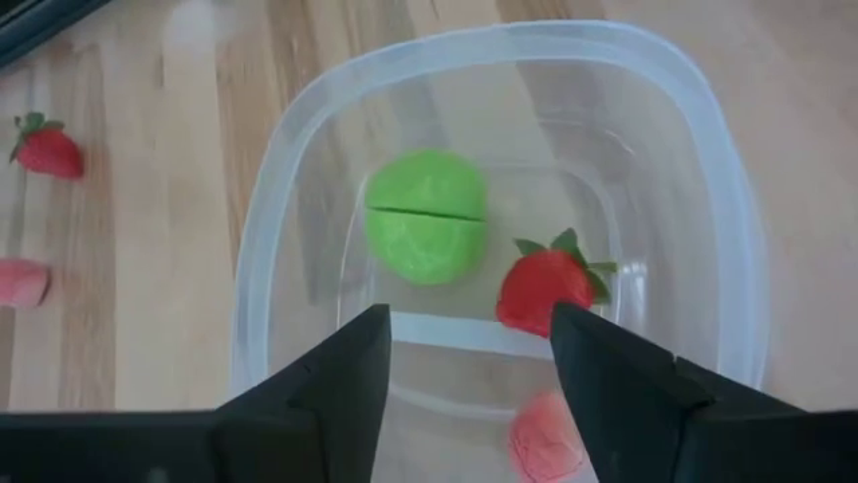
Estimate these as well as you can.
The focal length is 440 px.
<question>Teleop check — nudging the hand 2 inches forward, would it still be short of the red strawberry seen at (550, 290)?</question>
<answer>No.</answer>
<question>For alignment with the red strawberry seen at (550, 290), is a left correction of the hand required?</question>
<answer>No.</answer>
